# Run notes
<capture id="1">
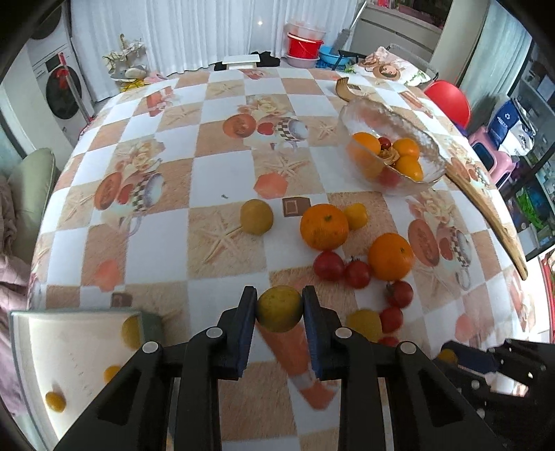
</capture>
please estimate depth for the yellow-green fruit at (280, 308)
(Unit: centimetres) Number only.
10.9

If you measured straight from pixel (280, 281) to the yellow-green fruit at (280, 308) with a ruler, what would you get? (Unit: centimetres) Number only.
5.0

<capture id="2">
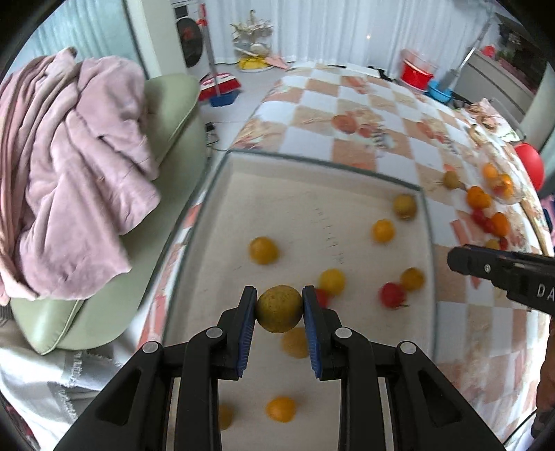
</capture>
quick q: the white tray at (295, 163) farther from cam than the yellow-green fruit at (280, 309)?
Yes.

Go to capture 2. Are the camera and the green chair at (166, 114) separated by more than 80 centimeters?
No.

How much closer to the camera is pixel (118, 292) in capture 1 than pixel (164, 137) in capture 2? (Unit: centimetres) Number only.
36.3

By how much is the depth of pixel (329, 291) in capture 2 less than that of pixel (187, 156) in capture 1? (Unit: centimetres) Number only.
4.7

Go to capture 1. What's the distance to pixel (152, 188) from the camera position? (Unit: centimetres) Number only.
18.6

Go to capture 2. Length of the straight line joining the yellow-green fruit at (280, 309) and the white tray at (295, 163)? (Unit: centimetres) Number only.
14.2

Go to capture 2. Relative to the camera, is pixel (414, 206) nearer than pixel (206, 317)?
No.

